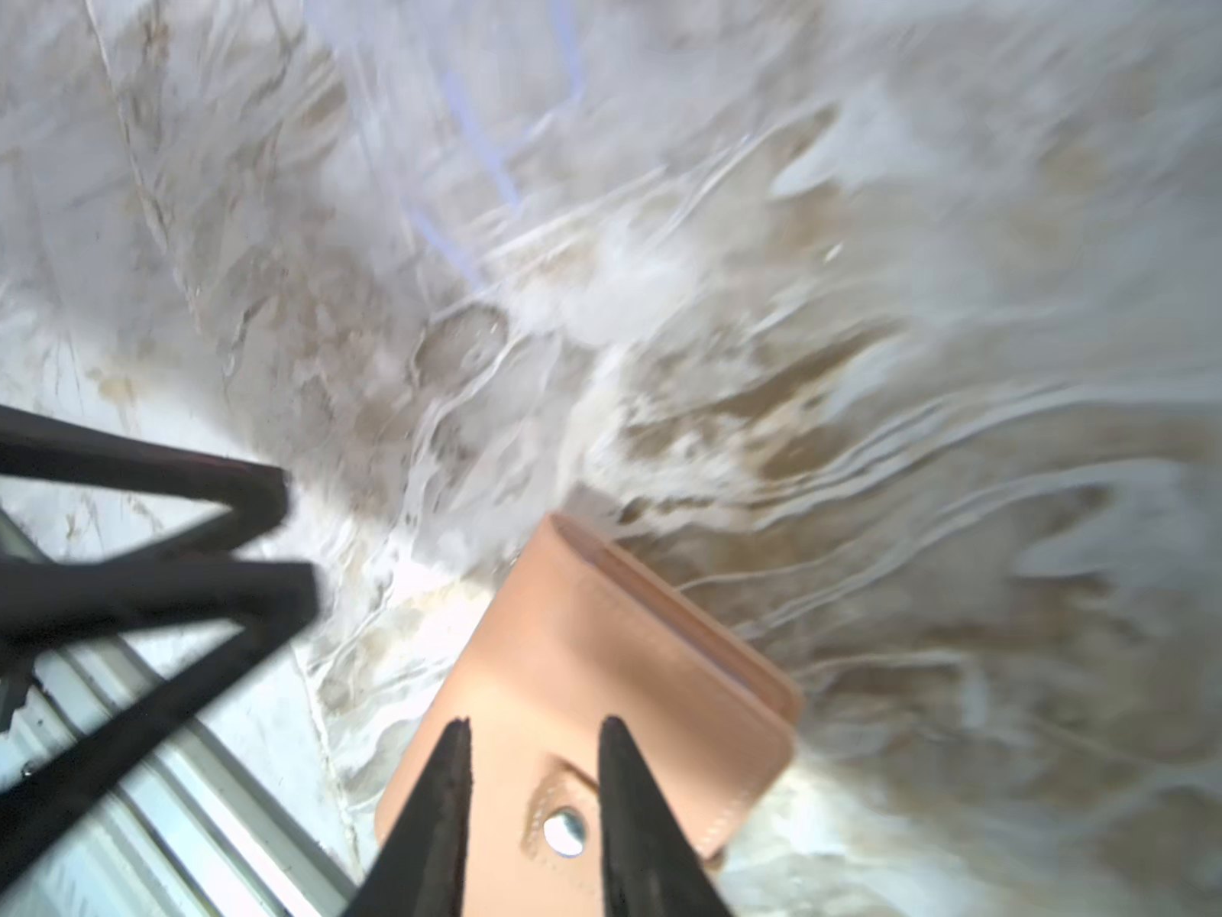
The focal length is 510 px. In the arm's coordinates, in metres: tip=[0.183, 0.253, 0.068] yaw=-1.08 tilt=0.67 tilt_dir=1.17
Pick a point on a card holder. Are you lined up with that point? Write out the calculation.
Card holder: at (588, 644)
Where the gripper would land if lowered vertically: (592, 684)
Offset right in the picture ≈ -0.001 m
Offset up in the picture ≈ 0.009 m
Picture right, in the arm's axes = (cos(yaw), sin(yaw)) = (cos(-1.08), sin(-1.08)) = (0.471, -0.882)
Picture up, in the arm's axes = (-sin(yaw), cos(yaw)) = (0.882, 0.471)
Move = offset right × picture right + offset up × picture up = -0.001 × (0.471, -0.882) + 0.009 × (0.882, 0.471) = (0.007, 0.005) m
New position = tip + move = (0.183, 0.253) + (0.007, 0.005) = (0.190, 0.258) m
Distance to move = √(0.007² + 0.005²) = 0.009 m
Lined up (within 0.02 m)? 0.009 < 0.02, so yes
